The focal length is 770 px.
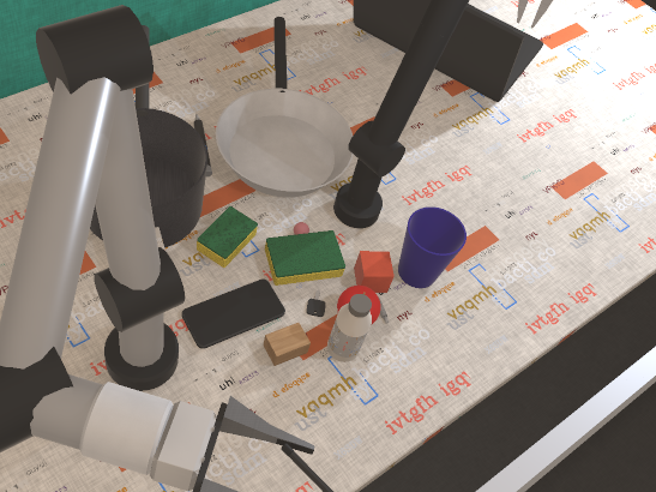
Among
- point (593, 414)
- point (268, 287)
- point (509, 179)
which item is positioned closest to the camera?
point (593, 414)

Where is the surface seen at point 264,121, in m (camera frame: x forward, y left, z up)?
(1.390, 0.115, 0.224)

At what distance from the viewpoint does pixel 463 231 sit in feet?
3.87

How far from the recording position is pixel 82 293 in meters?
1.12

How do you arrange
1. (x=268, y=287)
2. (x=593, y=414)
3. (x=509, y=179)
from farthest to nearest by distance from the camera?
(x=509, y=179) > (x=268, y=287) > (x=593, y=414)

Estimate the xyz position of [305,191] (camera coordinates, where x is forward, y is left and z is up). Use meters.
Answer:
(1.265, 0.038, 0.089)

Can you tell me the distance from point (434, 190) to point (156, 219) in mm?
506

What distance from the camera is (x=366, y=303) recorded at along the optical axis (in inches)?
41.45

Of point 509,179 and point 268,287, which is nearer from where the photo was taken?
point 268,287

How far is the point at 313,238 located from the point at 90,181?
566mm

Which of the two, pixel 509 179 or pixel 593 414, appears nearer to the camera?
pixel 593 414

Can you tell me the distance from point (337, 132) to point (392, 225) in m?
0.20

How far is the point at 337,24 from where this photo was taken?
5.227ft

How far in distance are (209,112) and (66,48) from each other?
0.71 m

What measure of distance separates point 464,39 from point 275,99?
362 millimetres

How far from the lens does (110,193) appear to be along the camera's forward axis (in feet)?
2.62

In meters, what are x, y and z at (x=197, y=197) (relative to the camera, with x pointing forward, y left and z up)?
(1.167, 0.199, 0.074)

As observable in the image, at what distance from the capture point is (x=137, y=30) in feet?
2.32

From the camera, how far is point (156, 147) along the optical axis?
50.03 inches

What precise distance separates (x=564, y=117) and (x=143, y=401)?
44.91 inches

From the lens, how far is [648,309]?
2324 mm

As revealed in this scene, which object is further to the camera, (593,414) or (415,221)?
(415,221)

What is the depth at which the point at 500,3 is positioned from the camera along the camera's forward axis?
1.73m
